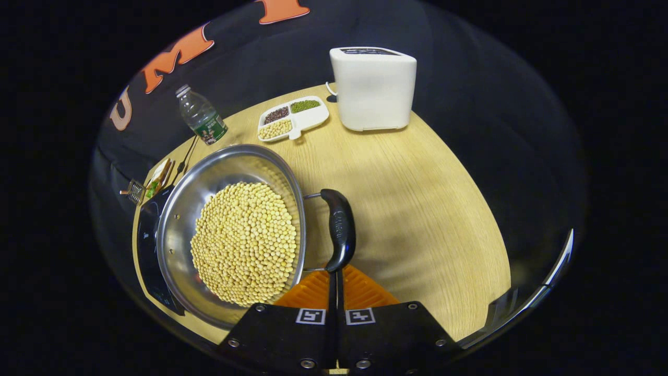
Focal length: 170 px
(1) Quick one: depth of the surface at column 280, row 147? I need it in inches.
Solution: 11.5 in.
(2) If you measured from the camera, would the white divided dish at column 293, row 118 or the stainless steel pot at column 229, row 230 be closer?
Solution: The stainless steel pot.
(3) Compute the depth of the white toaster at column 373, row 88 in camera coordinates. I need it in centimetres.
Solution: 19.2 cm.
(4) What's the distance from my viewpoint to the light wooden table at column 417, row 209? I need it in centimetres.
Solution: 19.3 cm.
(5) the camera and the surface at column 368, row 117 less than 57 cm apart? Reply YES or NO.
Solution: YES.
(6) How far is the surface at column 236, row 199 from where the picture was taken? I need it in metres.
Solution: 0.226 m.
